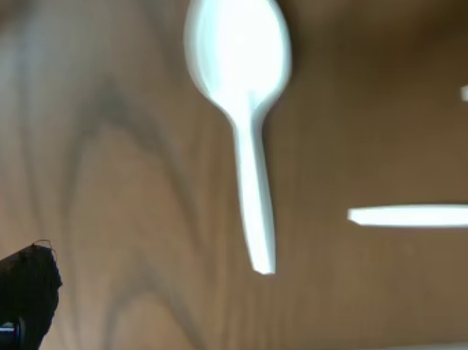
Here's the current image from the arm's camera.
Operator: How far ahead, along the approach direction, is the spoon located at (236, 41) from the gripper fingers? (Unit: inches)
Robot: 4.3 inches
